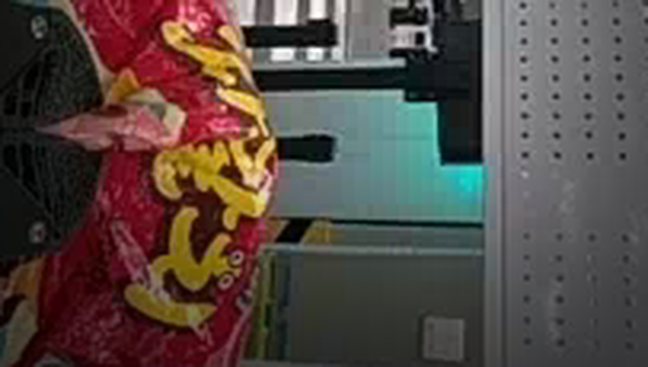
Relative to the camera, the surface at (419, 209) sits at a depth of 2.26 meters.
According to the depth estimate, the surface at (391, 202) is 2.28 meters from the camera.
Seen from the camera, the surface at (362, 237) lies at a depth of 2.32 meters.
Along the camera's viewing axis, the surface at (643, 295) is 0.51 meters out.
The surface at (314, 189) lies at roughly 2.35 meters from the camera.
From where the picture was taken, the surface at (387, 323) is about 2.21 meters away.
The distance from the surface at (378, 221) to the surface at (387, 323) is 0.33 meters.
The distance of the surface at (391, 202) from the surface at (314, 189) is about 0.26 meters.
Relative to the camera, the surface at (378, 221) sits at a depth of 2.30 meters.
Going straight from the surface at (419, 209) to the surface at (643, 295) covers 1.75 meters.
